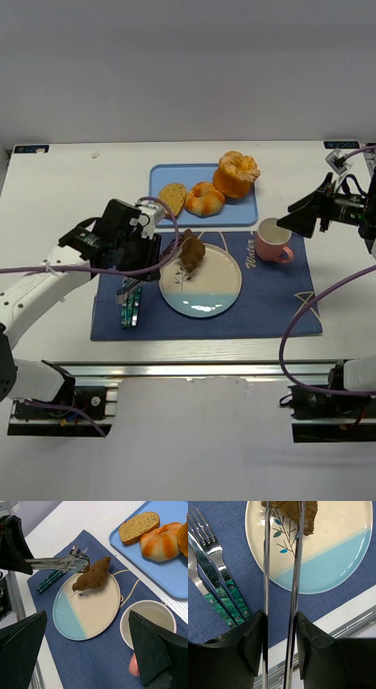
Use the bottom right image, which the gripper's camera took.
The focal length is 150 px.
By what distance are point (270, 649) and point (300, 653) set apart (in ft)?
0.688

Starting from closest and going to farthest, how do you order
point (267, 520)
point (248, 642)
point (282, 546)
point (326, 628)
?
point (248, 642) < point (267, 520) < point (282, 546) < point (326, 628)

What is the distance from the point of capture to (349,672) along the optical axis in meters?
0.032

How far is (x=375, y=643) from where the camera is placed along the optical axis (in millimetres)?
33

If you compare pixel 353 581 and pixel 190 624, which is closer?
pixel 190 624

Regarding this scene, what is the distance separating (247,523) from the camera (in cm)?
20.8

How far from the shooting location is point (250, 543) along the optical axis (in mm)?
217

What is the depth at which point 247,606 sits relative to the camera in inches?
9.89

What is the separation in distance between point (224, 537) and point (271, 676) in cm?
27.7

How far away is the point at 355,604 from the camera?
0.315 metres

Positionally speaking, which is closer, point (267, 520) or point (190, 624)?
point (267, 520)

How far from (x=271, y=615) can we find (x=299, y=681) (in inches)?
7.15

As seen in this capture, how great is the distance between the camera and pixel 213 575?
22.5 centimetres

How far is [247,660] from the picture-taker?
0.290 feet

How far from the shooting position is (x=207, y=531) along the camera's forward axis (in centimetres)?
20.8

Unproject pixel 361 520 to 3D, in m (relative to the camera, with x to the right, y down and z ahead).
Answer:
(0.133, -0.125, 0.253)

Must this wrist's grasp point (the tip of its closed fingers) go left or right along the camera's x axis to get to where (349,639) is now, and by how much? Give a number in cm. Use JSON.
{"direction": "right", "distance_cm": 1.7}

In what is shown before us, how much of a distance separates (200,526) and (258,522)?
77 millimetres

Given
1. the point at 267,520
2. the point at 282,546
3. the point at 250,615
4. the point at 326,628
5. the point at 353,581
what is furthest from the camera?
the point at 326,628

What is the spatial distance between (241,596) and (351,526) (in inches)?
8.46

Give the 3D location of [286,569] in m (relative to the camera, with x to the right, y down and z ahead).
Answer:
(0.008, -0.041, 0.248)

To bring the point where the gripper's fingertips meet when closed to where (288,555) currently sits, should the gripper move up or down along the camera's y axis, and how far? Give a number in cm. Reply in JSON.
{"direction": "up", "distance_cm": 8.0}

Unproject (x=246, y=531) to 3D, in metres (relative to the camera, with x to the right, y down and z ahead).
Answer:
(-0.048, -0.086, 0.210)

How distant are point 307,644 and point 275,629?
21.7cm

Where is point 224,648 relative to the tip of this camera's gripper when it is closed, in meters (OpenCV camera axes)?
(-0.020, 0.002, -0.092)

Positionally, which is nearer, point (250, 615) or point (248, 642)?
point (248, 642)

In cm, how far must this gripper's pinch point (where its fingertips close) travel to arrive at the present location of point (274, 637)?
15.2
